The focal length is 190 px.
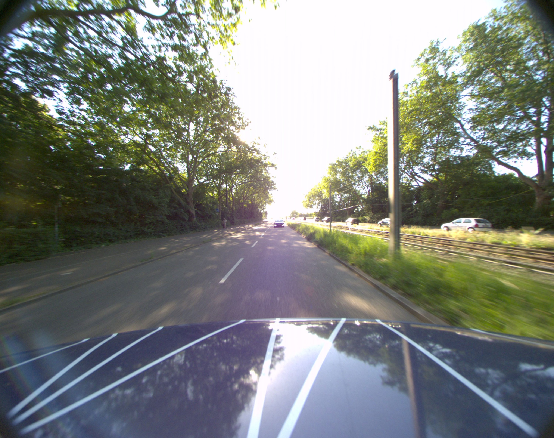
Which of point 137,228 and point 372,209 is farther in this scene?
point 372,209

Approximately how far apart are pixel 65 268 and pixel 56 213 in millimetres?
6065

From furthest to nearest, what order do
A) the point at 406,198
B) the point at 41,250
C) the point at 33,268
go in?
1. the point at 406,198
2. the point at 41,250
3. the point at 33,268

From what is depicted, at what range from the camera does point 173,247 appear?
466 inches

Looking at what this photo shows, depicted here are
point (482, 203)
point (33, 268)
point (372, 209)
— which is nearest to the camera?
point (33, 268)

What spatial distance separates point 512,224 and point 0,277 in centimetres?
3393

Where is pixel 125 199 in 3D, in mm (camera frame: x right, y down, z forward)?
(-11560, -1607, 14709)

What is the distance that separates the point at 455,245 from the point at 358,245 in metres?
7.11

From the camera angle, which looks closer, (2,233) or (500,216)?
(2,233)

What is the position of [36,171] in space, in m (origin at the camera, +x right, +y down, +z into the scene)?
(-11.93, -2.44, 9.60)

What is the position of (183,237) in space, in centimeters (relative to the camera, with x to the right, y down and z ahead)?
(-854, 150, 1752)

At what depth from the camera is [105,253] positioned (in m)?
9.96

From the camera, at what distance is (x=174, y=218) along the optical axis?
2023 centimetres

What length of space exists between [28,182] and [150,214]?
7.75 m

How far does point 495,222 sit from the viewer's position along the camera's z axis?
1998 cm

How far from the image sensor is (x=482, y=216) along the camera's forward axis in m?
21.6

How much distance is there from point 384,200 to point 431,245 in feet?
102

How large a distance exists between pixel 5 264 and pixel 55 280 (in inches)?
127

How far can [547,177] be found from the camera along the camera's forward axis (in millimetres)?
17653

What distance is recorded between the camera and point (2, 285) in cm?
527

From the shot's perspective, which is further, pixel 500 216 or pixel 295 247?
pixel 500 216

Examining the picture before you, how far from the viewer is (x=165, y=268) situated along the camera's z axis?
23.7ft

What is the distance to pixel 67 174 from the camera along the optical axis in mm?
11924
